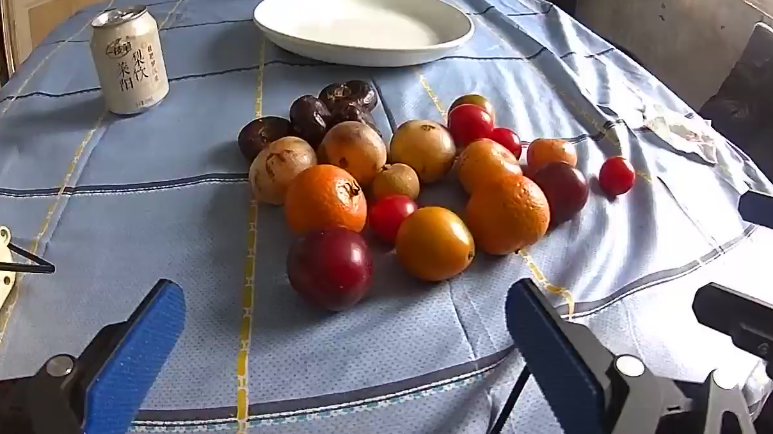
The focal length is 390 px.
(1) Given a maximum jaw aperture of 5 centimetres, is the red plum seen at [329, 267] too wide to be grasped between the jaws?
Solution: no
(2) In the photo, is the white plate seen at [363, 21] further right or further left than the drink can seen at [129, 60]?
Solution: right
(3) in terms of distance from the camera, is the red plum seen at [329, 267] farther or closer than the drink can seen at [129, 60]?
Solution: closer
(4) In camera-relative terms, what left/right, up/down and forward/back movement carries the white plate seen at [363, 21] to the position of the red plum seen at [329, 267]? Give it in cm.
Solution: 3 centimetres to the left / 24 centimetres down / 32 centimetres back
(5) Relative to where the red plum seen at [329, 267] is in the frame, is the drink can seen at [129, 60] up or down?
Solution: up
